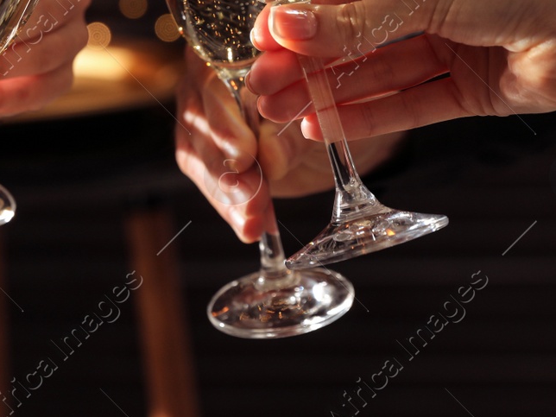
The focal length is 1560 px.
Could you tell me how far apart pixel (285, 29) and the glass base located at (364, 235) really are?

approx. 7.3 centimetres

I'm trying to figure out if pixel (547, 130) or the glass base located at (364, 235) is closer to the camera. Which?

the glass base located at (364, 235)

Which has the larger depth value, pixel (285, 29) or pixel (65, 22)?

pixel (65, 22)

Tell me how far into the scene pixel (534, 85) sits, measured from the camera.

approx. 57.7 centimetres

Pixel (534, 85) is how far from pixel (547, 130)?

approx. 11.1 centimetres

